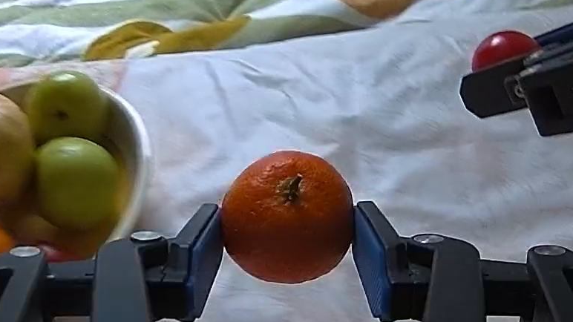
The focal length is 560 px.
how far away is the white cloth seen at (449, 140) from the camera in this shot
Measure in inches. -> 13.4 in
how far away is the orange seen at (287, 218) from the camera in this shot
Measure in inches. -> 5.3 in
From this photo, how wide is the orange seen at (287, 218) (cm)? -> 3.4 cm
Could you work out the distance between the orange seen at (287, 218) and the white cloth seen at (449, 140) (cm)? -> 22.9 cm
